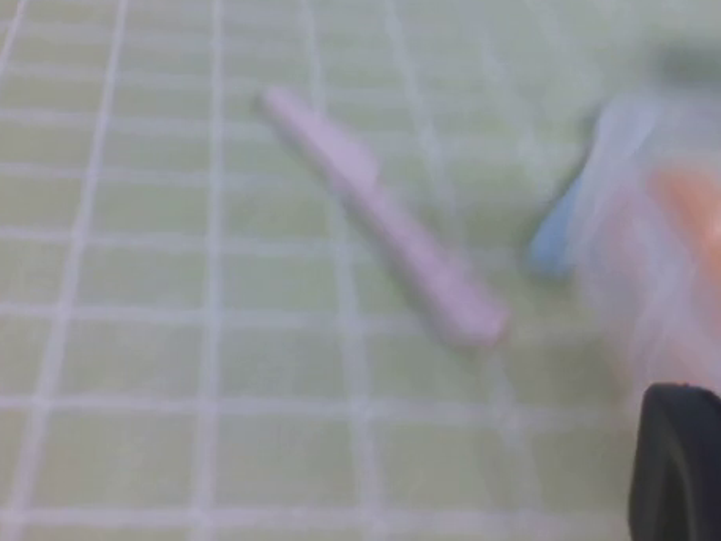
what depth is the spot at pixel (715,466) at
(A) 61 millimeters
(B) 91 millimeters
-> B
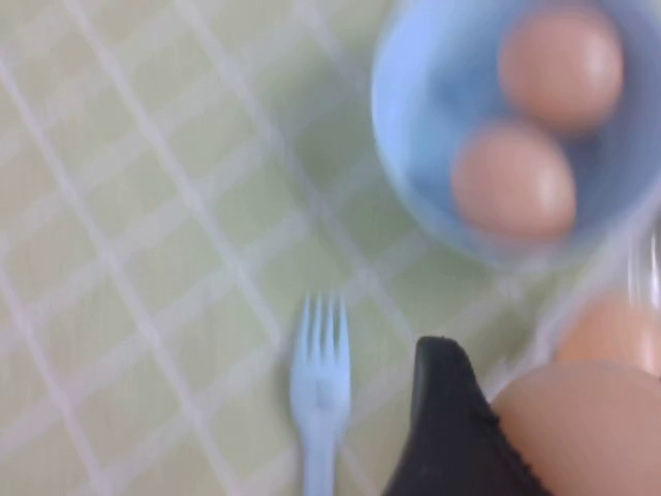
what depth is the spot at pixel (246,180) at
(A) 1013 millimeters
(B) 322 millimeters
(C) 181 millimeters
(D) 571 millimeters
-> B
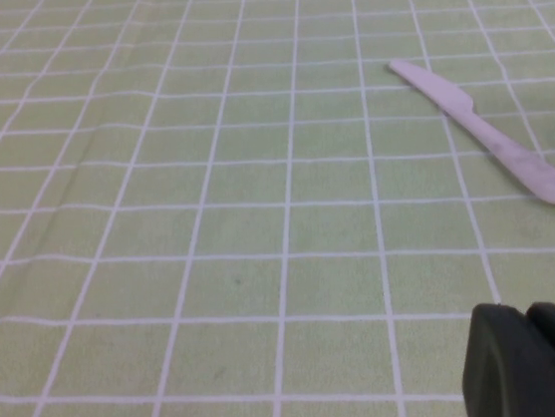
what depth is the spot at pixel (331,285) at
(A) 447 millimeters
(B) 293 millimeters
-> B
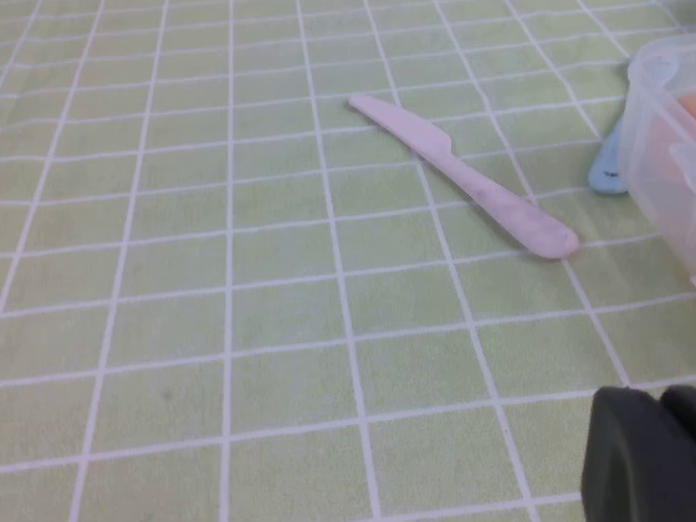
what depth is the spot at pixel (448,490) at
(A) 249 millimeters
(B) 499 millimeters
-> A
